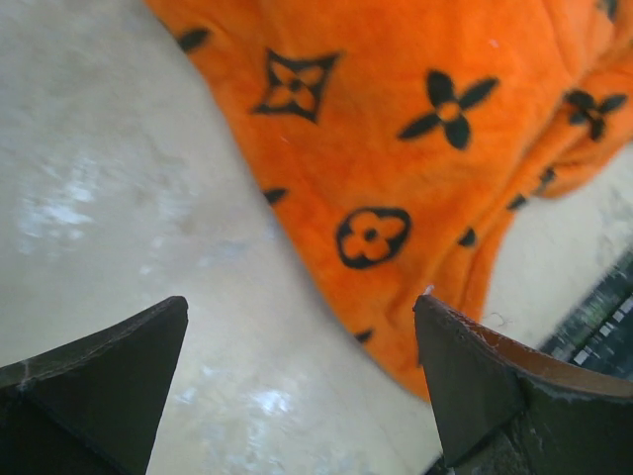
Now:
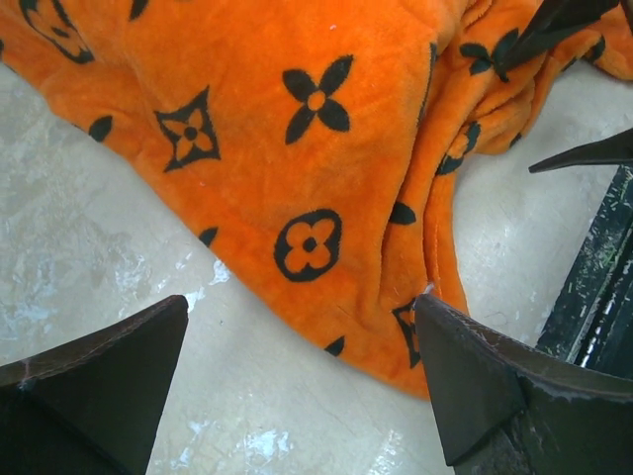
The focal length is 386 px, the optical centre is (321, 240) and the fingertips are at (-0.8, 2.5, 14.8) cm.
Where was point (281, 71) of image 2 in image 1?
[427, 68]
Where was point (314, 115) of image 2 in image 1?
[438, 123]
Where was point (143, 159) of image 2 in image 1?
[228, 90]
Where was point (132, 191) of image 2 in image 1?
[200, 116]
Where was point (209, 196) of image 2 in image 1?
[288, 155]
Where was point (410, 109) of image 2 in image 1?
[520, 148]
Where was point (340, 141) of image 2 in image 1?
[450, 156]
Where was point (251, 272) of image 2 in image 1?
[309, 245]
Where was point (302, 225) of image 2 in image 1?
[371, 215]
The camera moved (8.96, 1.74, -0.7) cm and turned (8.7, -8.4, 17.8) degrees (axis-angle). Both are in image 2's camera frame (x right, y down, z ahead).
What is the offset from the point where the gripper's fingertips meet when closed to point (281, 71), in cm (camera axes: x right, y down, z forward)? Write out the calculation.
Match in image 1: (427, 68)
Lens distortion: small
Corrected for the turn = (427, 68) rotated by (-8.7, 8.4, -17.8) degrees = (432, 96)
Shift in x = 432 - 281 = 151 px
Pixels from centre = 432 - 321 = 111 px
Depth = (focal length * move right - pixels from centre * move ahead) / shift = (386 * 8.96 - 111 * (-0.7)) / 151 = (3458.56 - (-77.7)) / 151 = 3536.26 / 151 = 23.4 cm
Right of the camera = (x - centre x) * depth / focal length = (281 - 321) * 23.4 / 386 = -2.4 cm
Down from the camera = (y - centre y) * depth / focal length = (71 - 240) * 23.4 / 386 = -10.2 cm
Offset = (right, down, depth) - fingertips = (-2.4, -10.2, 23.4) - (-0.8, 2.5, 14.8) = (-1.6, -12.7, 8.6) cm
Between the fingers? no
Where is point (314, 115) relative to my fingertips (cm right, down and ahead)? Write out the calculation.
Match in image 1: (438, 123)
Lens distortion: small
Corrected for the turn = (438, 123) rotated by (-8.7, 8.4, -17.8) degrees = (462, 141)
Shift in x = 462 - 314 = 148 px
Pixels from centre = 462 - 321 = 141 px
Depth = (focal length * move right - pixels from centre * move ahead) / shift = (386 * 8.96 - 141 * (-0.7)) / 148 = (3458.56 - (-98.7)) / 148 = 3557.26 / 148 = 24.0 cm
Right of the camera = (x - centre x) * depth / focal length = (314 - 321) * 24.0 / 386 = -0.4 cm
Down from the camera = (y - centre y) * depth / focal length = (115 - 240) * 24.0 / 386 = -7.8 cm
Offset = (right, down, depth) - fingertips = (-0.4, -7.8, 24.0) - (-0.8, 2.5, 14.8) = (0.4, -10.3, 9.2) cm
Between the fingers? no
